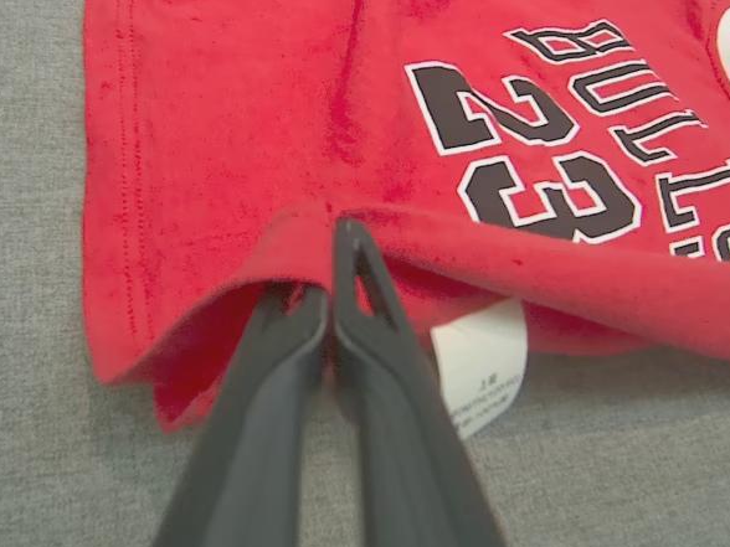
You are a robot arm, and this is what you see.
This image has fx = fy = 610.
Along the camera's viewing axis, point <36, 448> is 5.9 in out.
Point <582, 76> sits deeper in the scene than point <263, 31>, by 2.6 in.
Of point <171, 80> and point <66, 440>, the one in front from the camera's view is point <66, 440>.
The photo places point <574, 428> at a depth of 8.3 in.
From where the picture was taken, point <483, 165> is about 9.8 in away.
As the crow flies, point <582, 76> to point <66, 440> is 11.2 in.
